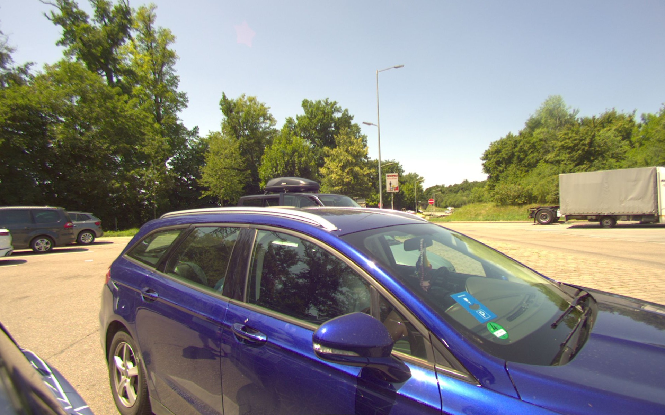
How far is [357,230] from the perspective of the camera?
2.52 m

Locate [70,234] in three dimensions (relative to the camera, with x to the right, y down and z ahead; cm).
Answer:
(-991, 107, 1333)

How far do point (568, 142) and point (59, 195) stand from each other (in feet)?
152

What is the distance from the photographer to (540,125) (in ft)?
158

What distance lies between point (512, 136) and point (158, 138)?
148 feet

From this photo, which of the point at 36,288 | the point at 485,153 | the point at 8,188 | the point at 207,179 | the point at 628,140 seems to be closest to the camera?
the point at 36,288

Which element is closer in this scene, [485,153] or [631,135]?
[631,135]

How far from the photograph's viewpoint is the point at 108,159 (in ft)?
83.0

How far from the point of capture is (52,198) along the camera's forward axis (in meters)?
24.2

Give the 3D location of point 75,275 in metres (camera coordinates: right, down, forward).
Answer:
(-6.03, 1.62, 8.27)

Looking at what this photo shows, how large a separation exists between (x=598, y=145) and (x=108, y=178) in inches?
1739

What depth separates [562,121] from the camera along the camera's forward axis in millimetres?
41588

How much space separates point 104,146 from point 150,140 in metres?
3.65

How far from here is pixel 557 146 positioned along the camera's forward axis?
38.6m

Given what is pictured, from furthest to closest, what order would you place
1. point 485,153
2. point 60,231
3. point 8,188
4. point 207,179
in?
point 485,153
point 207,179
point 8,188
point 60,231

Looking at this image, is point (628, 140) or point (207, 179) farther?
point (628, 140)

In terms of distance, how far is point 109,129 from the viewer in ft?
96.9

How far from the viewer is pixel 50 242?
1273 centimetres

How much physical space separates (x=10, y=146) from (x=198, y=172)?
13272mm

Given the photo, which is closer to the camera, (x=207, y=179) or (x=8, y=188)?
(x=8, y=188)

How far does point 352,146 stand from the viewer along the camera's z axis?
24896mm

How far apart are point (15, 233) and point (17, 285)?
674 centimetres

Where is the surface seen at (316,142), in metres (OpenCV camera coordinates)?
(-2.62, -14.34, 79.45)
